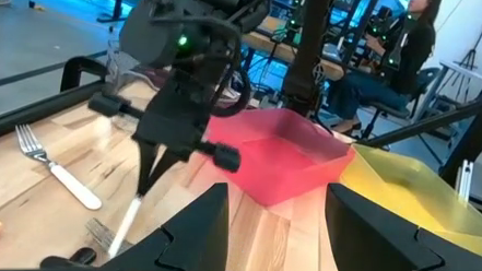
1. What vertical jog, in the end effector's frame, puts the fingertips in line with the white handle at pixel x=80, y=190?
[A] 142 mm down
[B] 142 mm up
A
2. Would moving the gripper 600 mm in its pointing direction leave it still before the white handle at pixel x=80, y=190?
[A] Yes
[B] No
B
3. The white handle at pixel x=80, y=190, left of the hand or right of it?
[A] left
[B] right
A
